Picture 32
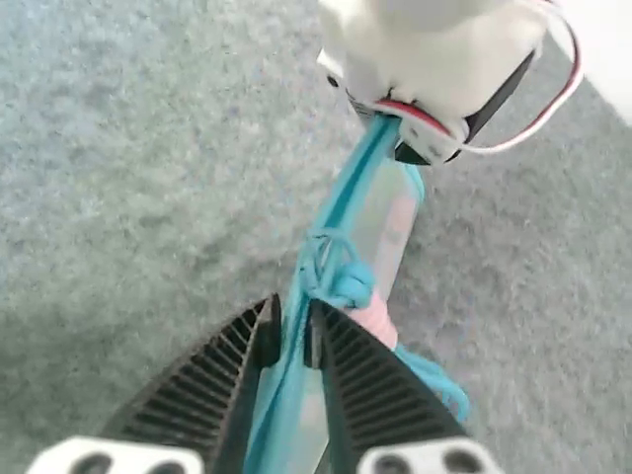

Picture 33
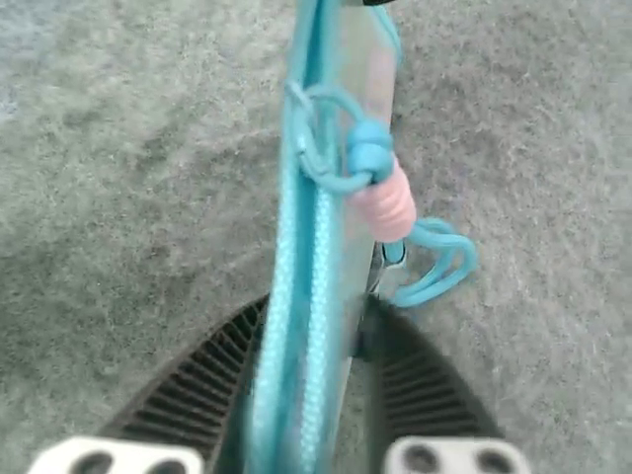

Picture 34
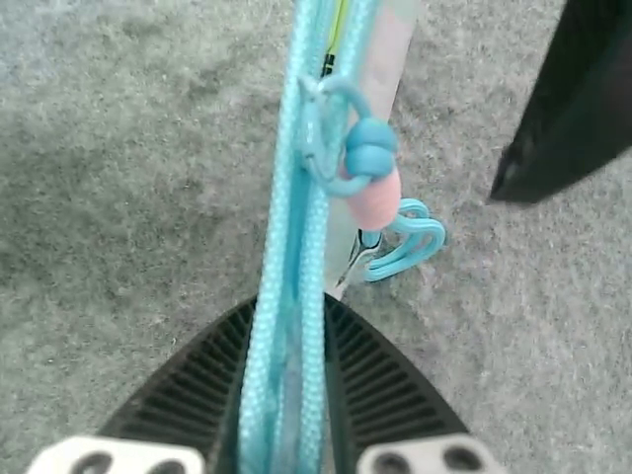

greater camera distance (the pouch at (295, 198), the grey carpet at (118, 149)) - the grey carpet
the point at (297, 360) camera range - 11 cm
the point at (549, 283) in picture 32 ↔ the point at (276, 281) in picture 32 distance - 18 cm
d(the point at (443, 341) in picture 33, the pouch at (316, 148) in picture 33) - 14 cm
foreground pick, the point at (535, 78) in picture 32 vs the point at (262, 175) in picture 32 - the point at (262, 175) in picture 32
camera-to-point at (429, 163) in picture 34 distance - 23 cm
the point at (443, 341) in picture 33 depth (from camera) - 21 cm
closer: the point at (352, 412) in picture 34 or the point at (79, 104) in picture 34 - the point at (352, 412) in picture 34
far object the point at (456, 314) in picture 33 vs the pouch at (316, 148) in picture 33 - the point at (456, 314) in picture 33
